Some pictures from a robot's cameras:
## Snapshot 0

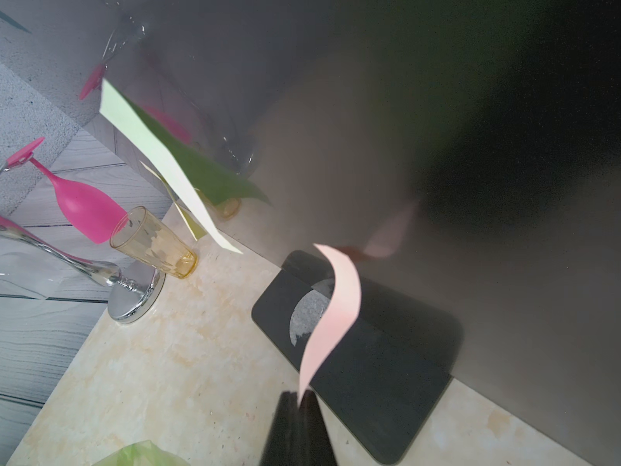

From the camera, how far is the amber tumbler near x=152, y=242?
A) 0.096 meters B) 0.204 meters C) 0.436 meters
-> C
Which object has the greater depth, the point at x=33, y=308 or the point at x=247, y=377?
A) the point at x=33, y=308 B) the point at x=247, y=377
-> A
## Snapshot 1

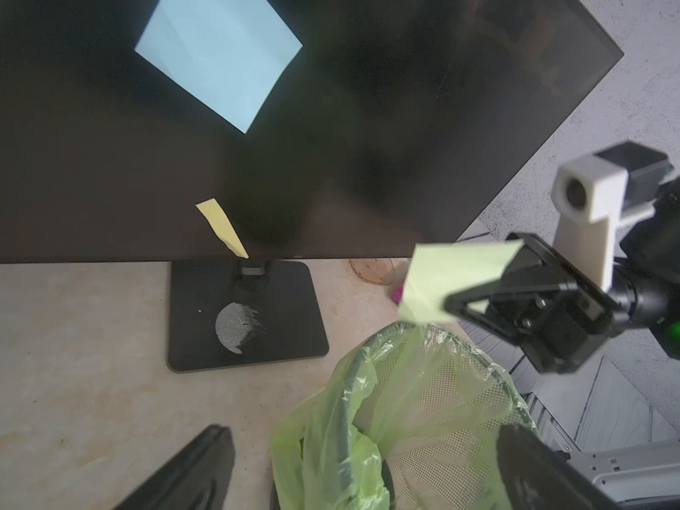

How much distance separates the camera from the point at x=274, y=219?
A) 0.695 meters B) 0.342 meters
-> B
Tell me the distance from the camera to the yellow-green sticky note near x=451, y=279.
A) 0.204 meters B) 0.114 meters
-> A
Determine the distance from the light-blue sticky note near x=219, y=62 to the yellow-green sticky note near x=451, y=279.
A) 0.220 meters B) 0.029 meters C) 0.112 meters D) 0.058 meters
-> A
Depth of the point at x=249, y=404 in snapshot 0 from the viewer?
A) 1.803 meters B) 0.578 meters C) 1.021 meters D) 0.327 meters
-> D
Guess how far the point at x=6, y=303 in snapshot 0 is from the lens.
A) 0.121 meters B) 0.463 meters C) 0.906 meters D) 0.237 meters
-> B
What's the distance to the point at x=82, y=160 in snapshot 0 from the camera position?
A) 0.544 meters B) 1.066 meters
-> A
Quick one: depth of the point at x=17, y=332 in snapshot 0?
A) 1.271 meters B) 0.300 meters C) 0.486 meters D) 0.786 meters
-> C
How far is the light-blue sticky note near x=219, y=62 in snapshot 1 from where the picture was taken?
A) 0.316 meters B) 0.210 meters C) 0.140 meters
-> B
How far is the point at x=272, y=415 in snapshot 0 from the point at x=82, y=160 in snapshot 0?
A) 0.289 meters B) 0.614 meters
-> B
